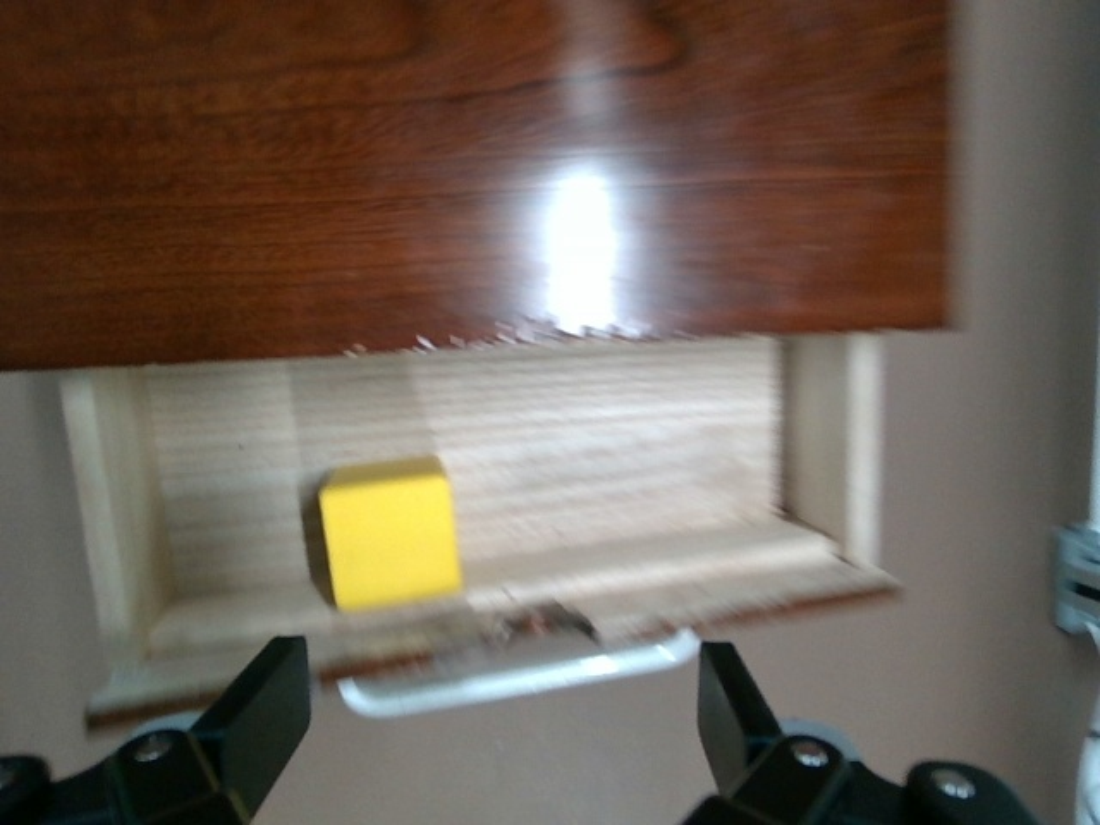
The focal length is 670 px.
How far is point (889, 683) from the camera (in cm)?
52.5
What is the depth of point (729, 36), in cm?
22.7
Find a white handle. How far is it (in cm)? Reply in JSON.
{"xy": [372, 696], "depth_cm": 27.8}
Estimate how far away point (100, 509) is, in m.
0.232
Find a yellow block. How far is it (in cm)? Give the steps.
Position in the image: (387, 514)
Opposite edges: (327, 541), (453, 523)
Apparent size = sqrt((453 - 327)**2 + (541 - 523)**2) = 127 px
Physical size ~ 4.9 cm
Distance = focal length * physical size / apparent size = 670 * 4.9 / 127 = 25.9 cm
